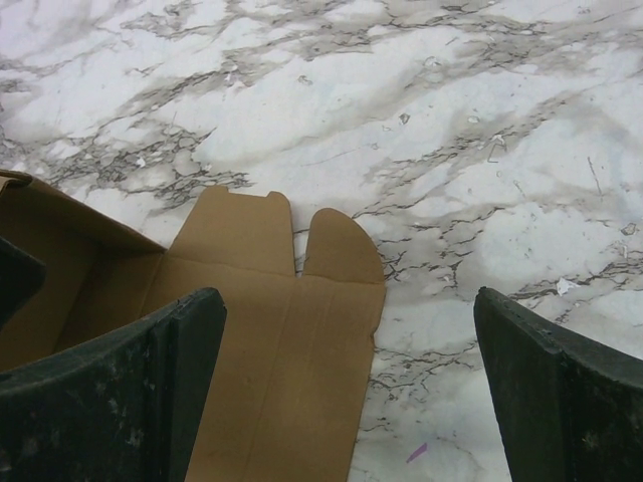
How far away does the spot at (111, 156) sit from the point where this was shot? Use inches. Number only.
Answer: 12.9
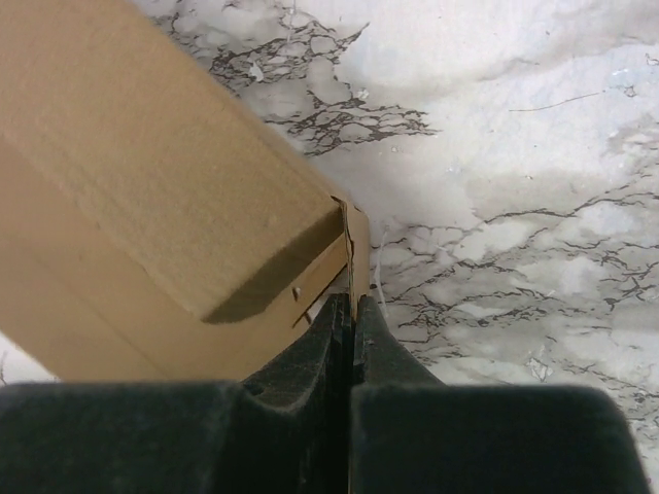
How far away does the spot at (250, 245) sit from the point where this was shot? Use inches. Number only.
Answer: 4.8
